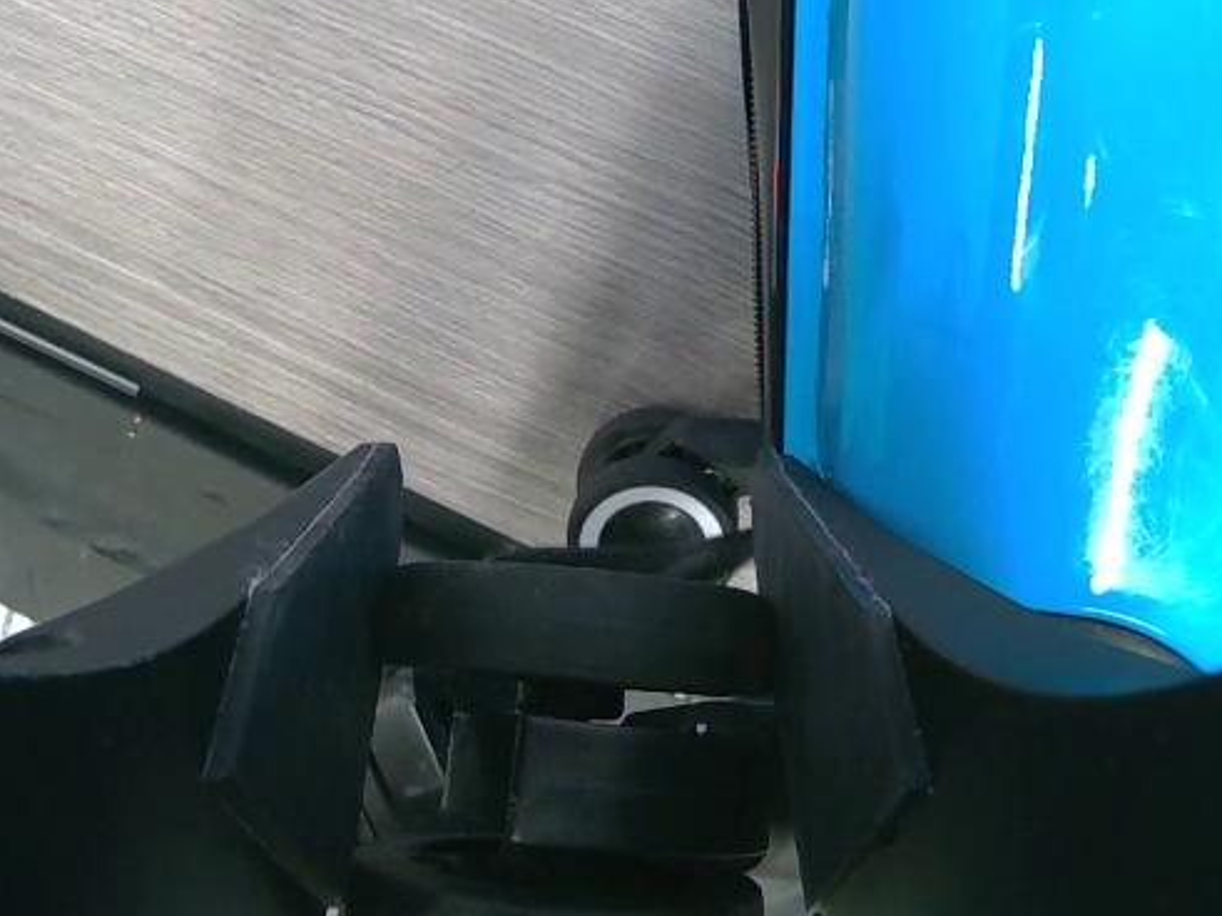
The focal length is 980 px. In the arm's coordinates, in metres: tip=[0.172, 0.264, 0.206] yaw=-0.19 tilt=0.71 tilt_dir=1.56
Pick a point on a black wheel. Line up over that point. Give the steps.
Black wheel: pixel (635, 501)
Going straight down, the gripper lands at: (580, 474)
Offset right in the picture ≈ -0.007 m (as if seen from straight overhead; perspective puts the point's pixel right of the landing spot)
Offset up in the picture ≈ -0.052 m
Picture right, in the arm's axes = (cos(yaw), sin(yaw)) = (cos(-0.19), sin(-0.19)) = (0.982, -0.189)
Picture up, in the arm's axes = (-sin(yaw), cos(yaw)) = (0.189, 0.982)
Move = offset right * picture right + offset up * picture up = -0.007 * (0.982, -0.189) + (-0.052) * (0.189, 0.982) = (-0.017, -0.050) m
Goal = tip + move = (0.172, 0.264) + (-0.017, -0.050) = (0.155, 0.214) m
Length of the move = sqrt((-0.017)^2 + (-0.050)^2) = 0.053 m
Already lined up (within 0.02 m)? 0.053 >= 0.02, so no
